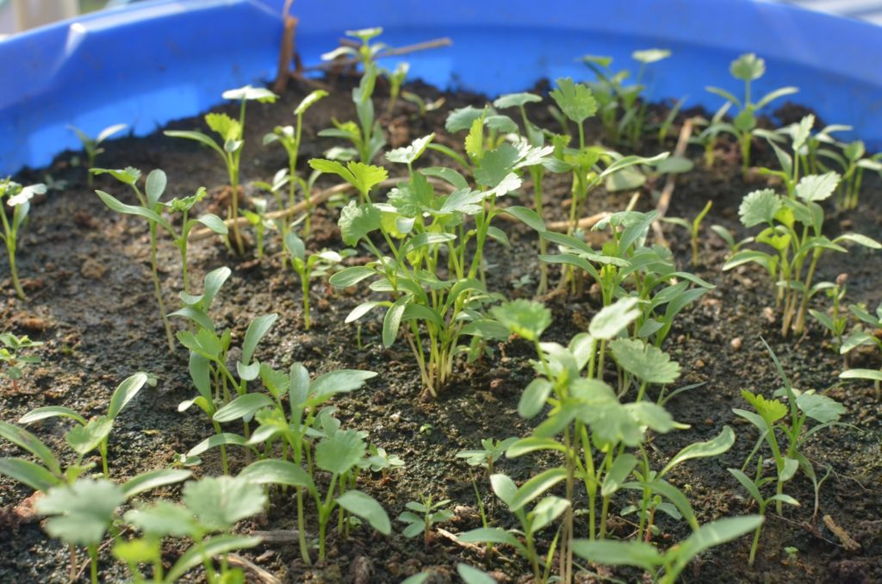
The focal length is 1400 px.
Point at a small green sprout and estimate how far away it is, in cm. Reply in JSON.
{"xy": [229, 144], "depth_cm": 50.0}
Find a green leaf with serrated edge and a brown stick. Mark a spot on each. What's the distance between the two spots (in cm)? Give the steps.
Green leaf with serrated edge: at (80, 510), depth ≈ 33.4 cm
Brown stick: at (382, 53), depth ≈ 65.6 cm
Gap in the image plane ≈ 17.4 cm
Depth gap = 65.6 - 33.4 = 32.2 cm
Total distance = sqrt(gap in the image plane^2 + depth gap^2) = sqrt(17.4^2 + 32.2^2) = 36.6 cm
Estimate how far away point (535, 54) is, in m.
0.70
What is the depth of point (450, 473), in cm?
43.9
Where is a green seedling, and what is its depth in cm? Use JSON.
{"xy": [786, 427], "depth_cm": 42.8}
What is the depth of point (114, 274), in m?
0.53
